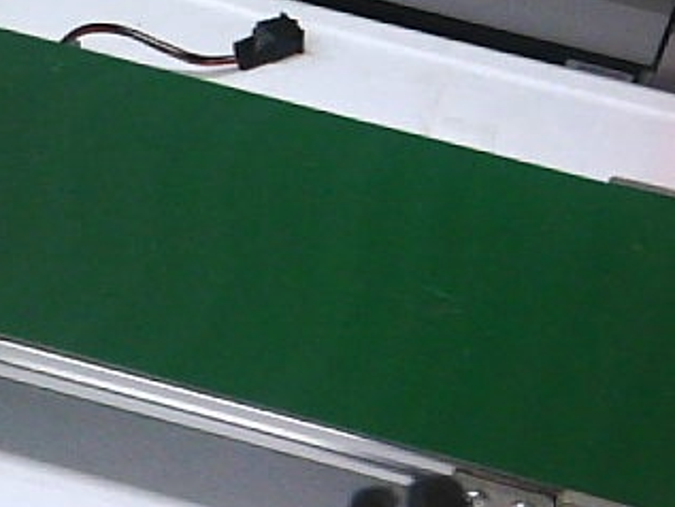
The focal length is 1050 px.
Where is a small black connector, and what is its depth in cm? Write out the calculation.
Position in the image: (273, 39)
Edges: (235, 52), (302, 29)
Size in pixels = √((302 − 235)² + (52 − 29)²) = 71 px
Physical size ≈ 3.8 cm
Depth = focal length × physical size / size in pixels = 1050 × 3.8 / 71 = 56.2 cm
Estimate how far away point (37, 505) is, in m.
0.380
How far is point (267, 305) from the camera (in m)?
0.363
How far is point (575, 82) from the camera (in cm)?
58.7
